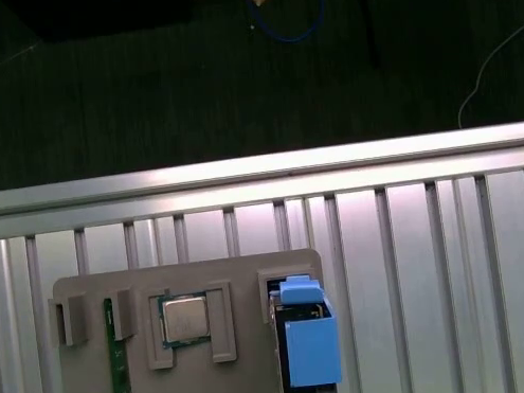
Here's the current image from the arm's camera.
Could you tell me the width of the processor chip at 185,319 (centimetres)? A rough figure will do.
~3 cm.
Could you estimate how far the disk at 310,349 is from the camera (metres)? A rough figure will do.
~0.16 m.
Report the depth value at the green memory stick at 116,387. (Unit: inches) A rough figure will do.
~12 in.
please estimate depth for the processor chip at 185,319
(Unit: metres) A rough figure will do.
~0.31 m.
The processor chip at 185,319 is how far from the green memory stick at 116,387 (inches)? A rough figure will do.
~3 in.
